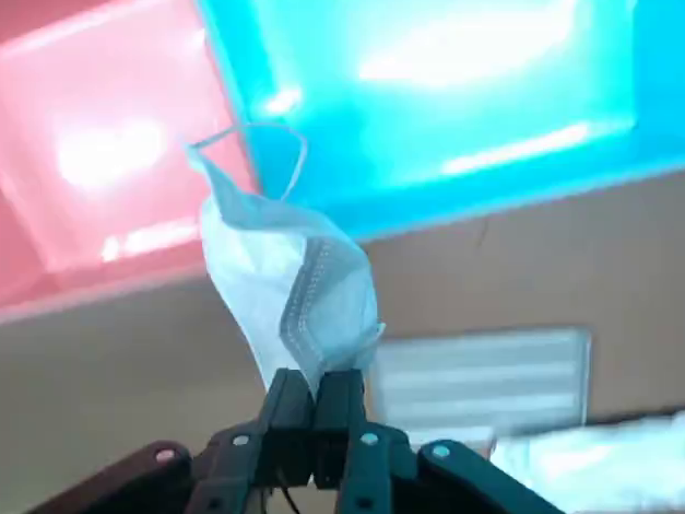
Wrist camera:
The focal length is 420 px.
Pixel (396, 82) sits 35.3 cm from the camera.
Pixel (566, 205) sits 39.2 cm from the camera.
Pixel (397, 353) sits 48.3 cm from the camera.
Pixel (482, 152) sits 36.0 cm from the camera.
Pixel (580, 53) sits 32.8 cm from the camera.
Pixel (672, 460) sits 45.8 cm from the camera.
